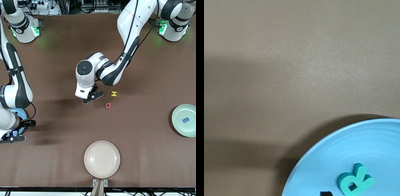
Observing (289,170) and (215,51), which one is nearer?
(215,51)

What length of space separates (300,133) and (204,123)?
0.099 m

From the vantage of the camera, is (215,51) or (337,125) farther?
(337,125)

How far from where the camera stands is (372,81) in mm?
238

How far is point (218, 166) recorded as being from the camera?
22.1cm

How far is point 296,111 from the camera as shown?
228 mm

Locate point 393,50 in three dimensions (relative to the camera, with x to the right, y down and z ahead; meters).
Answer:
(0.089, -0.047, 0.238)

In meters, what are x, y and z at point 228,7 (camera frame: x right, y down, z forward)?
(-0.069, -0.085, 0.207)

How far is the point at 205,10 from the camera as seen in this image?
0.668 feet

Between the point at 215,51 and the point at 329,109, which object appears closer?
the point at 215,51

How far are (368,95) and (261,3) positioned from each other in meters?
0.139

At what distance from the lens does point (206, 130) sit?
0.215 m

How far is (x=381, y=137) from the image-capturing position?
0.783ft

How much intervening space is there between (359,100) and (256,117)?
10.7cm

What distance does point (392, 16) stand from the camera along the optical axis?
0.234 m

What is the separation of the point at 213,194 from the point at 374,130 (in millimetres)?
182

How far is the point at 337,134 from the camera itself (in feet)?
0.696

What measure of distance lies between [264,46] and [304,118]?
0.269 ft

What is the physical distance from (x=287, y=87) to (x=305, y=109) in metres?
0.030

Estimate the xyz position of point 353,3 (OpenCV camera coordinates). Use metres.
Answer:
(0.047, -0.089, 0.227)

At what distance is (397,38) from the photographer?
238mm
